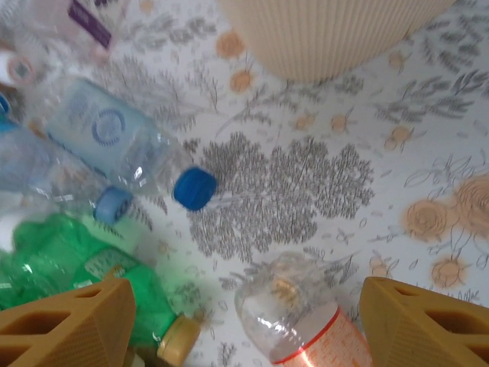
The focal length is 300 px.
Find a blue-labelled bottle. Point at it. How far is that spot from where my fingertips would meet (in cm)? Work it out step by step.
Where the fingertips would meet: pixel (247, 292), depth ≈ 9.4 cm
Blue-labelled bottle: pixel (114, 138), depth ≈ 22.3 cm
Ahead = object depth − fingertip depth = 22.3 − 9.4 = 12.9 cm
Right of the fingertips ≈ -9.8 cm
Down from the fingertips ≈ -6.7 cm
Straight-line distance = √(ahead² + right² + down²) = √(12.9² + (-9.8)² + (-6.7)²) = 17.5 cm
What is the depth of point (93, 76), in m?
0.303
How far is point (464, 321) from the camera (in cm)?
7.0
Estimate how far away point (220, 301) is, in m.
0.243
